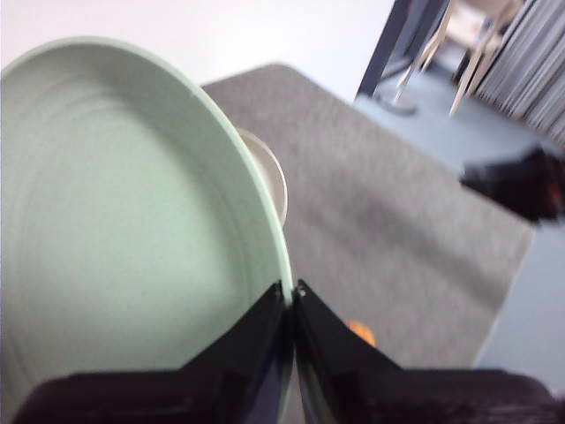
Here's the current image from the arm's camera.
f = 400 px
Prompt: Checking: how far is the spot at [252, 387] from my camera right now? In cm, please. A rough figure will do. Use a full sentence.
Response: In camera coordinates, the spot at [252, 387] has a depth of 8cm.

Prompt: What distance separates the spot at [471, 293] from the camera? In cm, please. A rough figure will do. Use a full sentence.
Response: The distance from the camera to the spot at [471, 293] is 71cm.

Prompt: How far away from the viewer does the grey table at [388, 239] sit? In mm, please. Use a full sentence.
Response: The grey table at [388, 239] lies at roughly 753mm from the camera.

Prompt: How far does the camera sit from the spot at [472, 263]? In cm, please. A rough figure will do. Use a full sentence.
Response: The spot at [472, 263] has a depth from the camera of 76cm.

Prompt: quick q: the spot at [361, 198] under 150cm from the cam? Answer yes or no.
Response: yes

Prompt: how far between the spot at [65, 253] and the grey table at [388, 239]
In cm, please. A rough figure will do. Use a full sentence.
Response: The 3D distance between the spot at [65, 253] and the grey table at [388, 239] comes to 64cm.

